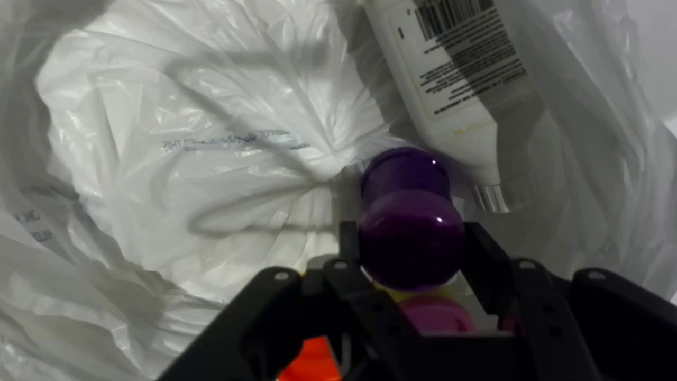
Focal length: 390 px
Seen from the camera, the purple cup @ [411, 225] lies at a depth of 14.3 cm.
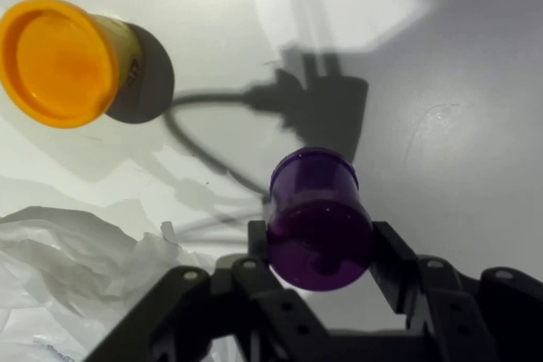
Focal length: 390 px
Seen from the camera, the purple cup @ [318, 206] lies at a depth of 14.4 cm.
